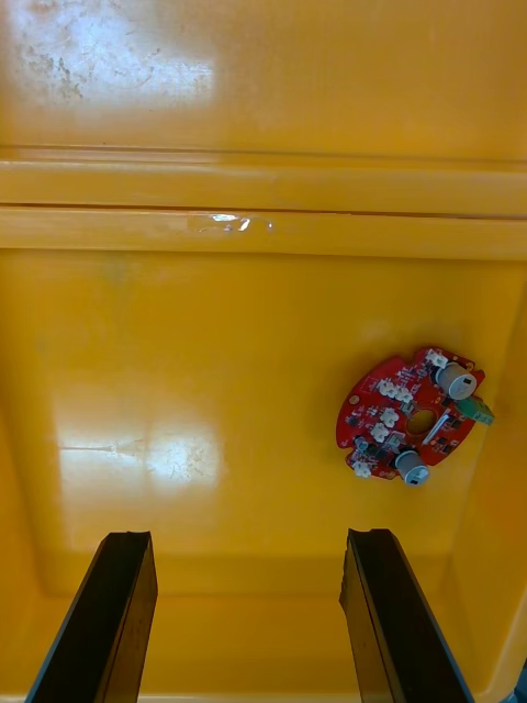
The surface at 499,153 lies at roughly 20.9 cm from the camera.
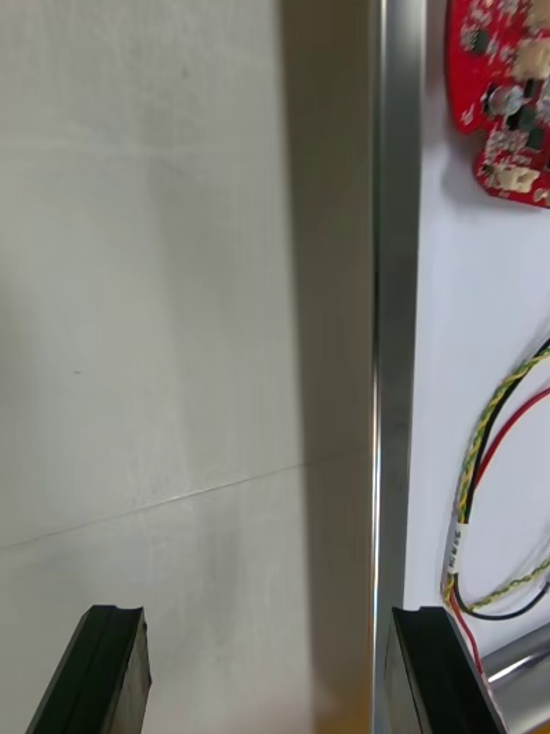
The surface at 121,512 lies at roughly 15.6 cm from the camera.
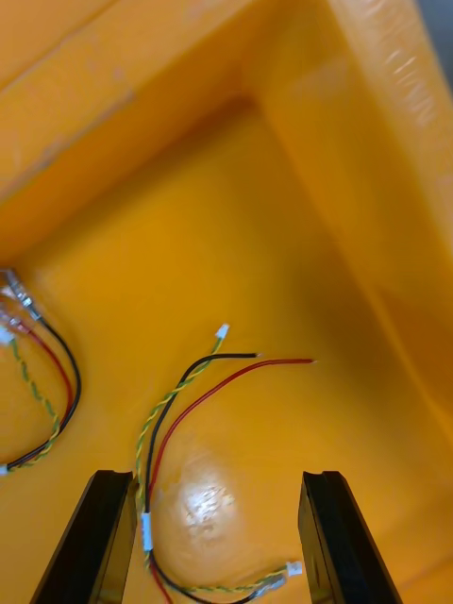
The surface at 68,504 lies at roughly 17.6 cm from the camera.
